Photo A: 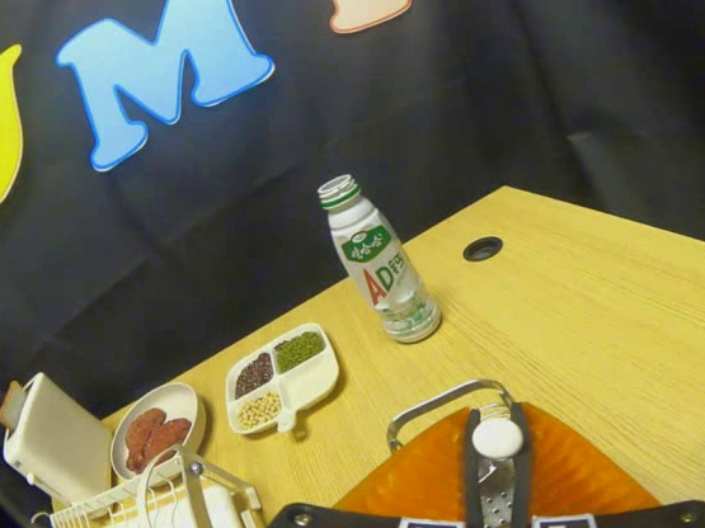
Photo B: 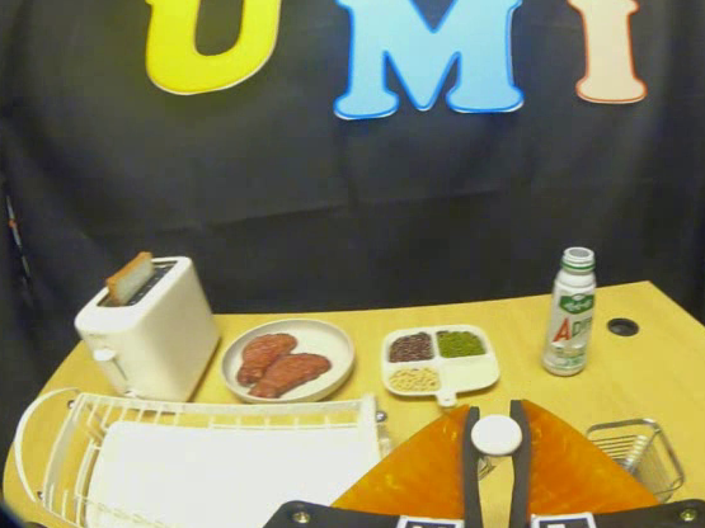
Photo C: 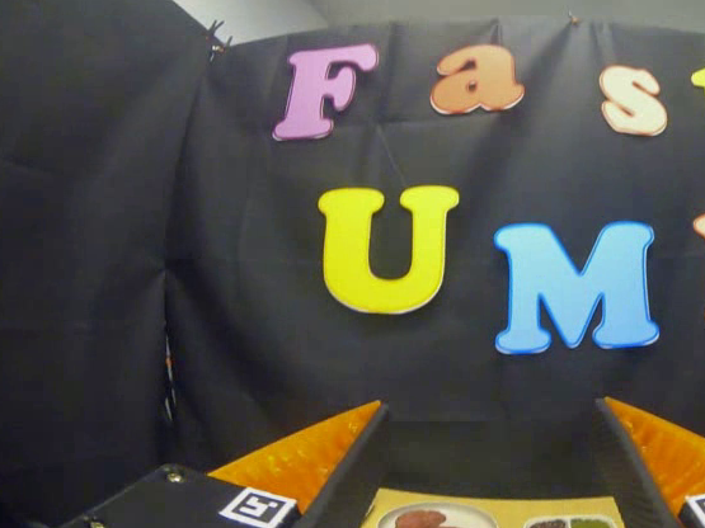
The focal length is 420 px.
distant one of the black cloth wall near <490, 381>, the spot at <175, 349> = The spot at <175, 349>
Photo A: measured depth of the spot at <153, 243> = 671 mm
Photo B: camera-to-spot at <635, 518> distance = 55 mm
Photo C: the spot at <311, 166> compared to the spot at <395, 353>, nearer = The spot at <395, 353>
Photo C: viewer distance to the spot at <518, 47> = 945 mm
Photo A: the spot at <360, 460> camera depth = 318 mm
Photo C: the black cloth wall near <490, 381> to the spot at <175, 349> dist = 756 mm
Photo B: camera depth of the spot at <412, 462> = 107 mm
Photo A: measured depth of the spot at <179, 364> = 717 mm
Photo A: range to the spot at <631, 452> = 197 mm
